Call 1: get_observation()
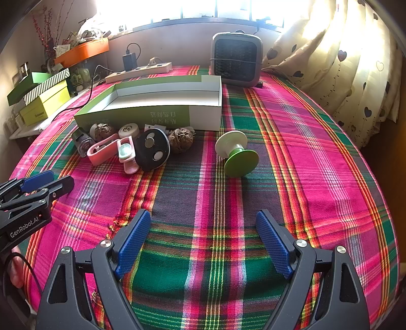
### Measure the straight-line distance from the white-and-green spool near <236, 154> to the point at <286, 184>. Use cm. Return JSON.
{"estimate_cm": 6.4}

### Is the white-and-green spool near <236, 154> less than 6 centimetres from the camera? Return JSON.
{"estimate": false}

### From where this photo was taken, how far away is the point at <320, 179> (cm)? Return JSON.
{"estimate_cm": 14.1}

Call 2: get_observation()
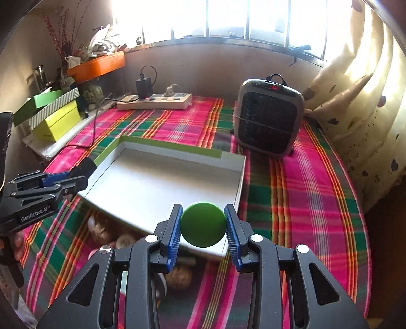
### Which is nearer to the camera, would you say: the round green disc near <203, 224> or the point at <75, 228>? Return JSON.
{"estimate": "round green disc near <203, 224>"}

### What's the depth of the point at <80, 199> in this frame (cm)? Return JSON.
{"estimate_cm": 21.0}

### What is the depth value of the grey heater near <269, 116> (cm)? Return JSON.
{"estimate_cm": 22.7}

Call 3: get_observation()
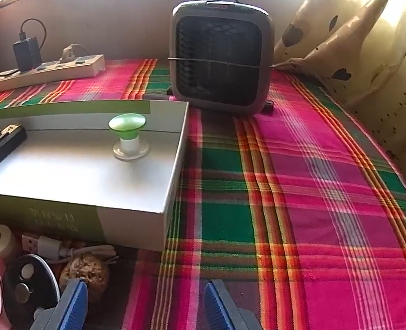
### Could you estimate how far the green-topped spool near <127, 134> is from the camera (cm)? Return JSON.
{"estimate_cm": 22.2}

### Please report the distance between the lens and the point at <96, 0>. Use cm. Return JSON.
{"estimate_cm": 51.5}

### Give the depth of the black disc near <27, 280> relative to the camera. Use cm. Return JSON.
{"estimate_cm": 11.0}

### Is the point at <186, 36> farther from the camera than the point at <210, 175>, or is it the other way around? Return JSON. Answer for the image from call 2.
{"estimate": "point at <186, 36>"}

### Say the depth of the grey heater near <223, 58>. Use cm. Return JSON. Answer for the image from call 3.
{"estimate_cm": 28.3}

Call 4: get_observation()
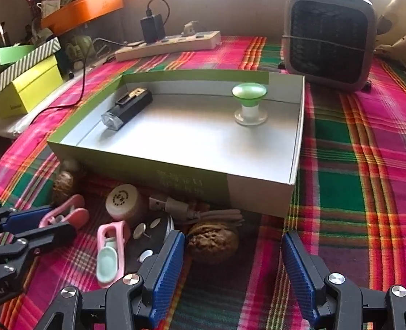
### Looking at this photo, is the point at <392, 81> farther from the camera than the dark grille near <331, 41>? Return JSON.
{"estimate": true}

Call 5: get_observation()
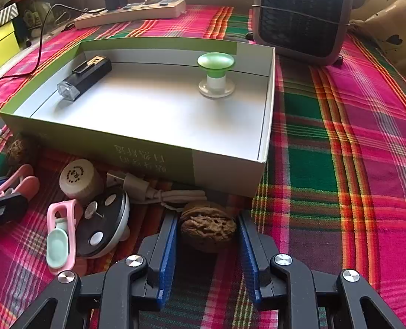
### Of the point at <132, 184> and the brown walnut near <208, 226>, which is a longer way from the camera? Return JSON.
{"estimate": "point at <132, 184>"}

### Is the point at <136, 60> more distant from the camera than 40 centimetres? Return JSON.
{"estimate": false}

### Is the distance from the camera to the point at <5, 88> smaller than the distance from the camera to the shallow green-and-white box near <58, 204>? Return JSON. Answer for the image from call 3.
{"estimate": false}

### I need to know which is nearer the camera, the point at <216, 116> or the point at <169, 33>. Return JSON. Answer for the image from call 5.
{"estimate": "point at <216, 116>"}

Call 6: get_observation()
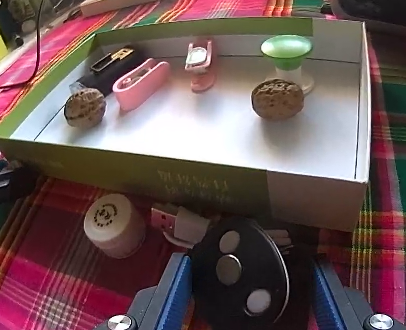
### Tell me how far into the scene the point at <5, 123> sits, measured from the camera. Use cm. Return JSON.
{"estimate_cm": 20.7}

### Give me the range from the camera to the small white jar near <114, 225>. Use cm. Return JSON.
{"estimate_cm": 13.8}

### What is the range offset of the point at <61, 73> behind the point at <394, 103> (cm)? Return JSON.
{"estimate_cm": 7.6}

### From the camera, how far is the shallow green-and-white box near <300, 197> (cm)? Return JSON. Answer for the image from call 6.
{"estimate_cm": 11.9}

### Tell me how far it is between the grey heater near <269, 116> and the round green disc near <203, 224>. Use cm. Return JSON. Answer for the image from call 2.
{"estimate_cm": 20.7}

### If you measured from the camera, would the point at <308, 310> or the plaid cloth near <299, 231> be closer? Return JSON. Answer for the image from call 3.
{"estimate": "point at <308, 310>"}

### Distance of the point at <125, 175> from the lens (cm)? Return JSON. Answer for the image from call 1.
{"estimate_cm": 14.8}

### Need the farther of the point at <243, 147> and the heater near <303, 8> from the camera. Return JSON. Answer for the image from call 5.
{"estimate": "heater near <303, 8>"}

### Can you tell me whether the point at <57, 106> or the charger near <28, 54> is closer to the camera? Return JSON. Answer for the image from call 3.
{"estimate": "point at <57, 106>"}

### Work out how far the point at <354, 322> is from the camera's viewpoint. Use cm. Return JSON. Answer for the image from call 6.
{"estimate_cm": 7.0}

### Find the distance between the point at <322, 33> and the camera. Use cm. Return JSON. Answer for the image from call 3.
{"estimate_cm": 46.6}

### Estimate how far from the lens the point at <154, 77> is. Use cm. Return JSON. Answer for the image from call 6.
{"estimate_cm": 23.0}

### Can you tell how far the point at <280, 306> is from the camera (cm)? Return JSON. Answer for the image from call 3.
{"estimate_cm": 13.7}

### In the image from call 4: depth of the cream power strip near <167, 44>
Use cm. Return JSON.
{"estimate_cm": 43.4}

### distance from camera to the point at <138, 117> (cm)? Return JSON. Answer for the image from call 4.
{"estimate_cm": 25.3}

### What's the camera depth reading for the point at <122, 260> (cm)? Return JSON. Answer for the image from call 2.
{"estimate_cm": 6.1}

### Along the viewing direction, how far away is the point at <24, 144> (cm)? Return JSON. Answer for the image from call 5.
{"estimate_cm": 14.1}

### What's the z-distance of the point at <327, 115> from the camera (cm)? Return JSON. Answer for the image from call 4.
{"estimate_cm": 20.8}

